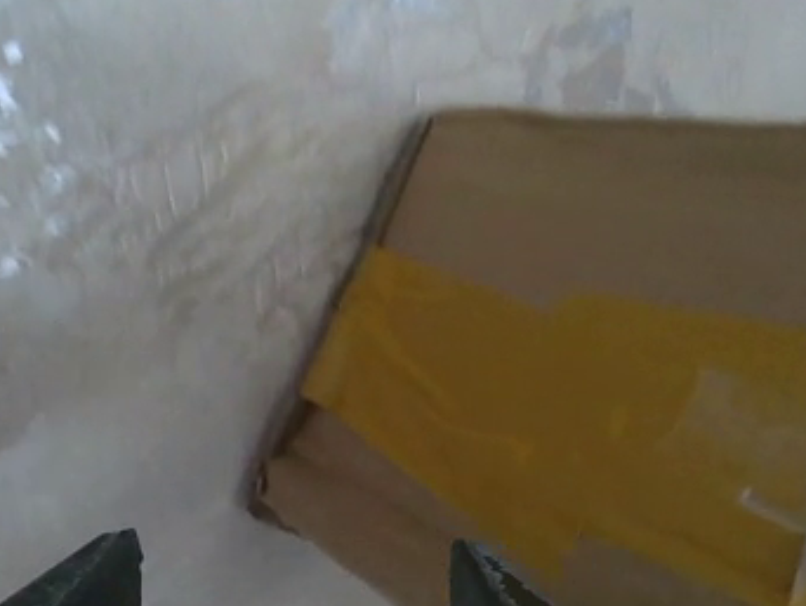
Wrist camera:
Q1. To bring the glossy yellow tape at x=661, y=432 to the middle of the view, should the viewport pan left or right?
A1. Right.

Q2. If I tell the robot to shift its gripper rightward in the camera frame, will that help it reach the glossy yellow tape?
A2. Yes.

